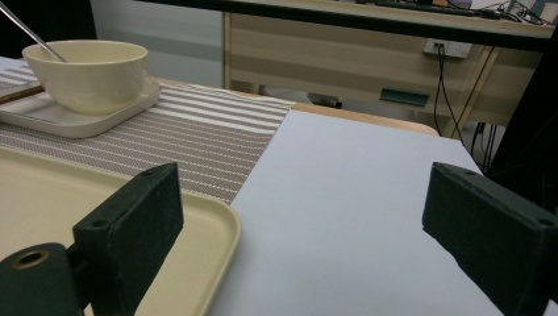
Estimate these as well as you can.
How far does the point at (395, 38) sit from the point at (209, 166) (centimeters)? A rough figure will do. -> Around 123 centimetres.
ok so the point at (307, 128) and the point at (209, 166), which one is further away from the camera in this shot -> The point at (307, 128), by depth.
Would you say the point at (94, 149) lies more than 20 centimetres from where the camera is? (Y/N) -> Y
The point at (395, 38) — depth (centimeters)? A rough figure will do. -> The point at (395, 38) sits about 123 centimetres away.
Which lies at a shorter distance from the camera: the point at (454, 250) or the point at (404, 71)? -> The point at (454, 250), it seems.
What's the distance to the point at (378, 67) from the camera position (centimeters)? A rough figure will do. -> 131 centimetres or so.
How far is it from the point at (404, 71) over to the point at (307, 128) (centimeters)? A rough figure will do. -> Just about 113 centimetres.
